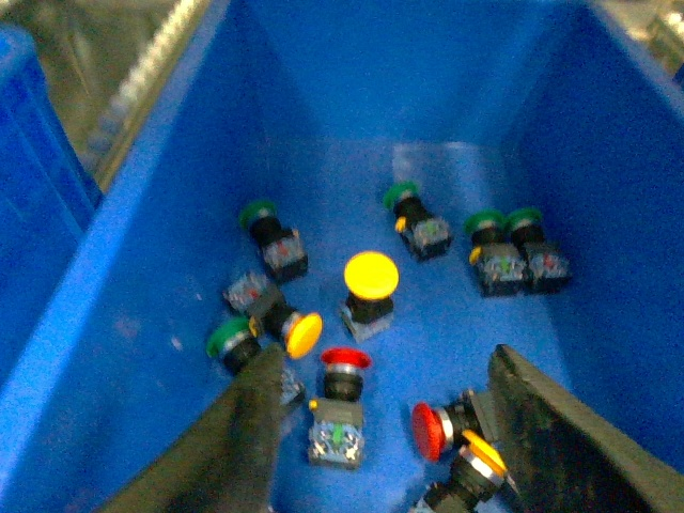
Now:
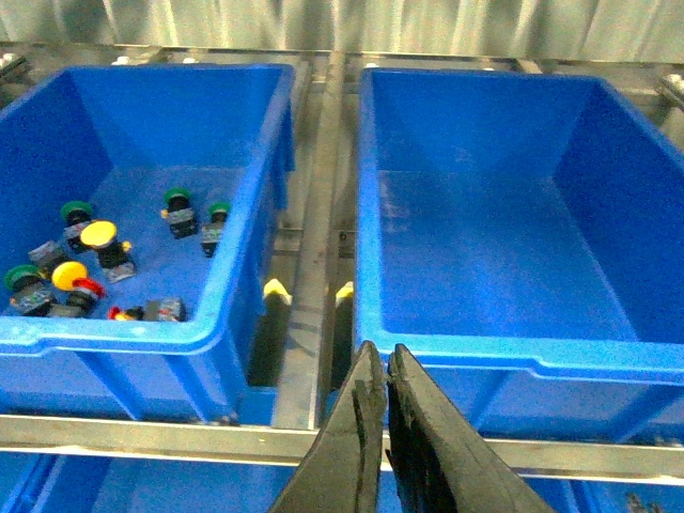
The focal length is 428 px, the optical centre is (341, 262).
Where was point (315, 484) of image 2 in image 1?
on the gripper
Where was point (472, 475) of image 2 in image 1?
on the gripper
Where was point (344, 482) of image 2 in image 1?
on the gripper
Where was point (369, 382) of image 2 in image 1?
on the gripper
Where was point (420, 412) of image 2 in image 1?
on the gripper
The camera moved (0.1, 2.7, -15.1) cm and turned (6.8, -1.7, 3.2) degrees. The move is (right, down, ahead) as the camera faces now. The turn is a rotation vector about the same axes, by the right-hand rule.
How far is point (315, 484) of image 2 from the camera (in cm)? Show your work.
In image 1: it moves with the camera, so can't triangulate
Depth ≈ 6.0 cm
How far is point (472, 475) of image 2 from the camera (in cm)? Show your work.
In image 1: it moves with the camera, so can't triangulate
Depth ≈ 6.2 cm
